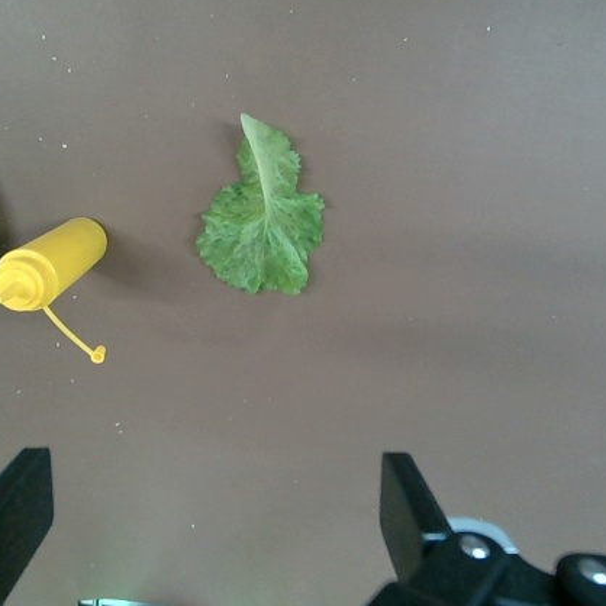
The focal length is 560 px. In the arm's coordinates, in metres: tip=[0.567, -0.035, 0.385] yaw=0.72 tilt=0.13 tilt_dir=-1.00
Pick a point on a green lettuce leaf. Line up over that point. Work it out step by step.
Green lettuce leaf: pixel (264, 215)
Where the gripper would land: (250, 228)
Error right in the image: about 0.013 m
Error up in the image: about 0.012 m
Image right, in the arm's axes = (cos(yaw), sin(yaw)) = (cos(0.72), sin(0.72)) = (0.752, 0.659)
Image up, in the arm's axes = (-sin(yaw), cos(yaw)) = (-0.659, 0.752)
Move = error right * image right + error up * image up = 0.013 * (0.752, 0.659) + 0.012 * (-0.659, 0.752) = (0.002, 0.018) m
Goal = tip + move = (0.567, -0.035) + (0.002, 0.018) = (0.569, -0.017) m
Distance to move = sqrt(0.002^2 + 0.018^2) = 0.018 m
Already lined up (within 0.02 m)? 0.018 < 0.02, so yes
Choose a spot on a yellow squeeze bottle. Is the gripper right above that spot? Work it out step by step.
Yellow squeeze bottle: pixel (52, 263)
Where the gripper would land: (250, 228)
Error right in the image: about -0.144 m
Error up in the image: about -0.004 m
Image right, in the arm's axes = (cos(yaw), sin(yaw)) = (cos(0.72), sin(0.72)) = (0.752, 0.659)
Image up, in the arm's axes = (-sin(yaw), cos(yaw)) = (-0.659, 0.752)
Move = error right * image right + error up * image up = -0.144 * (0.752, 0.659) + (-0.004) * (-0.659, 0.752) = (-0.106, -0.098) m
Goal = tip + move = (0.567, -0.035) + (-0.106, -0.098) = (0.461, -0.133) m
Distance to move = sqrt((-0.106)^2 + (-0.098)^2) = 0.144 m
Lined up (within 0.02 m)? 0.144 >= 0.02, so no
